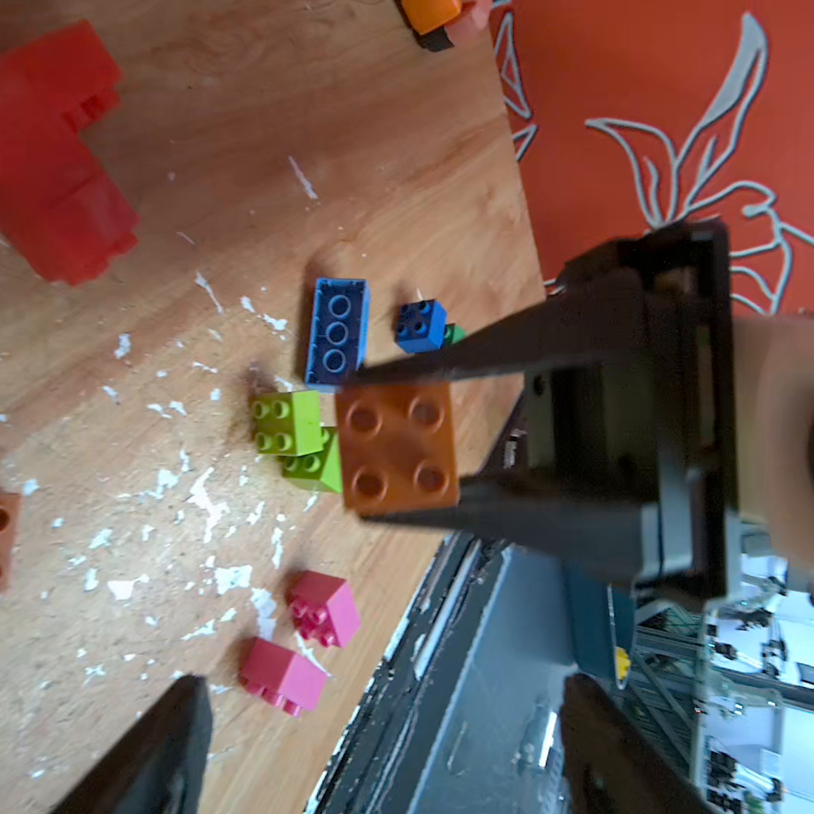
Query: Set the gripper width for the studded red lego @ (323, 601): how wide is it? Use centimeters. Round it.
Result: about 4 cm
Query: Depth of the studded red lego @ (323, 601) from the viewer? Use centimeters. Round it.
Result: about 28 cm
